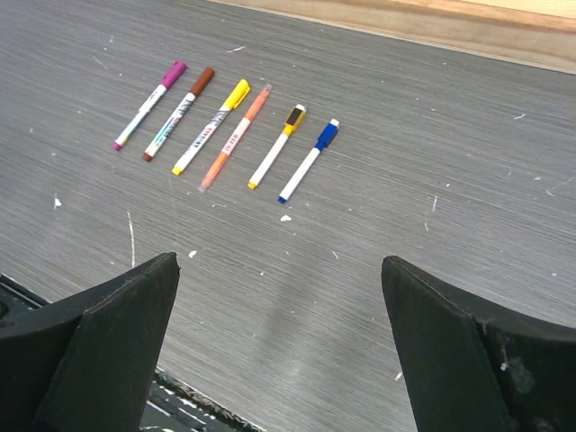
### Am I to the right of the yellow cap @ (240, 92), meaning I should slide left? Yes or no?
yes

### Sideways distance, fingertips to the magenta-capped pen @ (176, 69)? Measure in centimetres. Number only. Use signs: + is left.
13.4

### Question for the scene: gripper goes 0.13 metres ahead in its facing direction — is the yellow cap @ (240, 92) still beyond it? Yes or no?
yes

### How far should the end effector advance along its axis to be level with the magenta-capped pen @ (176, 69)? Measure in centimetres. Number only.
35.2

